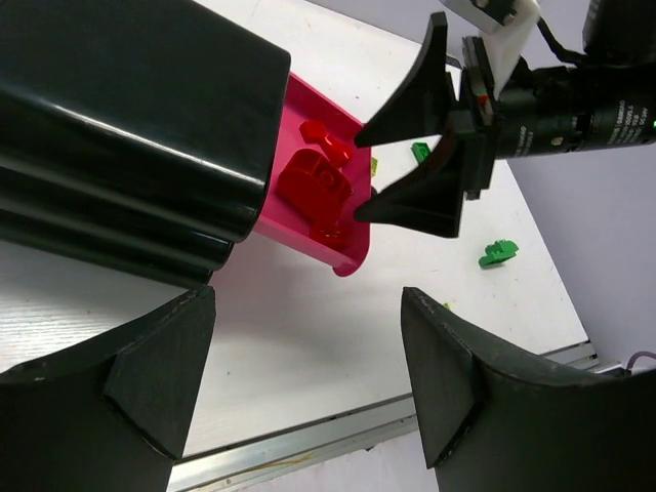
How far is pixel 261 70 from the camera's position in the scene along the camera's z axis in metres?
0.33

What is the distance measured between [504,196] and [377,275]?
0.42 m

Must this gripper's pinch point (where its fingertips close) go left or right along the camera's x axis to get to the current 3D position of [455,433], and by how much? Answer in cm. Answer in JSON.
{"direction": "right", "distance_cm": 3.5}

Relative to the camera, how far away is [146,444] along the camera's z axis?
94 millimetres

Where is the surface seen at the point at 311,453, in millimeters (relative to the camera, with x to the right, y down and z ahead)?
(-9, 207, 406)

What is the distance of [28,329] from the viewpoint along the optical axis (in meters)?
0.33

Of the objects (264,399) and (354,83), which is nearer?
(264,399)

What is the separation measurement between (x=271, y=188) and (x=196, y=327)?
23.0 cm

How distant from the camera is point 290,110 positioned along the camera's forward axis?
0.40m

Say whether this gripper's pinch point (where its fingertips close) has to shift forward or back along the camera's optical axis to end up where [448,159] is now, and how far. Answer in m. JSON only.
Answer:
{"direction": "forward", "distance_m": 0.087}

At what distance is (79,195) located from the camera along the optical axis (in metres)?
0.28

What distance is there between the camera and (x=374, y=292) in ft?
1.75

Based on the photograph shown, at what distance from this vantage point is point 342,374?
46.0cm

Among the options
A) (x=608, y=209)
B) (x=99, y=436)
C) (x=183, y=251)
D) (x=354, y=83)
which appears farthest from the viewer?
(x=608, y=209)

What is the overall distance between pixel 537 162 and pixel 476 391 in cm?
93.9

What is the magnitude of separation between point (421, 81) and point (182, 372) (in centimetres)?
27.9

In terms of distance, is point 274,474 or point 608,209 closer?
point 274,474

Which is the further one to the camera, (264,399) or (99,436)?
(264,399)

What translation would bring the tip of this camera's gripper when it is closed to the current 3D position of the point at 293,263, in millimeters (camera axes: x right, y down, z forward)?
(-27, 0, 341)

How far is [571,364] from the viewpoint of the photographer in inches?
27.99

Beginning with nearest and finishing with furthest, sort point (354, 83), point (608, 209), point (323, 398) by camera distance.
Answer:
point (323, 398), point (354, 83), point (608, 209)

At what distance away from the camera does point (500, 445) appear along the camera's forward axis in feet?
0.21

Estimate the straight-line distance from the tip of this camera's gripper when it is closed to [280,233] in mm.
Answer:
164

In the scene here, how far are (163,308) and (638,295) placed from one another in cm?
88.2

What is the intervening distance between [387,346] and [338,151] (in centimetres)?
25.2

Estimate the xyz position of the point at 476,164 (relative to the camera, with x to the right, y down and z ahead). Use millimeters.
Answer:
(92, -51, 237)

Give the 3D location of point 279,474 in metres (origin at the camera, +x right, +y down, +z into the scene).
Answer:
(-0.039, 0.214, 0.382)
